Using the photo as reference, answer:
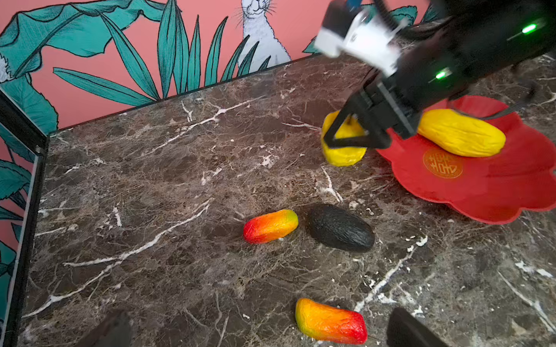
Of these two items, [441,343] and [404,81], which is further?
[404,81]

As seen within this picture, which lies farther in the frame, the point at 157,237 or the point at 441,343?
the point at 157,237

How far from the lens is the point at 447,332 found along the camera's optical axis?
0.323 m

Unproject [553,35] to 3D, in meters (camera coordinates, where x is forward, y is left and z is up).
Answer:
(0.203, -0.196, 0.093)

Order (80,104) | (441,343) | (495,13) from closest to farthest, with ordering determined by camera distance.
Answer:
(441,343), (495,13), (80,104)

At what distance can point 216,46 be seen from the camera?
0.569m

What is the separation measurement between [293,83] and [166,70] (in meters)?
0.283

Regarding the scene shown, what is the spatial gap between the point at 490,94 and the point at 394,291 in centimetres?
45.1

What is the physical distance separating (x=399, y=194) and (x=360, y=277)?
0.146m

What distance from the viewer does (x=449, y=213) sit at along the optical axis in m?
0.410

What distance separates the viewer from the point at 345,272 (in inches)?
14.22

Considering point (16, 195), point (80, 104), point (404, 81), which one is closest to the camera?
point (404, 81)

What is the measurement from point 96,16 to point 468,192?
681mm

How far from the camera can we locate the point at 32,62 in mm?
445

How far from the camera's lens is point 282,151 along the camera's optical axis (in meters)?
0.483

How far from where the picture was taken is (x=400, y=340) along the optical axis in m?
0.092

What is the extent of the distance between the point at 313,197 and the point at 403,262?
0.488 feet

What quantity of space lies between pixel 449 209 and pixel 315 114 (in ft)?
0.897

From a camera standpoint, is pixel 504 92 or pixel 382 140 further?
pixel 504 92

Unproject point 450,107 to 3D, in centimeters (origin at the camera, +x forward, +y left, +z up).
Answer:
(49.1, -30.4, 11.0)

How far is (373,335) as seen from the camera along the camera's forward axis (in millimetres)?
320

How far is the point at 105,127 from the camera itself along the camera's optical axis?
1.711 ft

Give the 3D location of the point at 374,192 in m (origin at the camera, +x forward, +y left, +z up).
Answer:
(0.431, -0.153, -0.029)
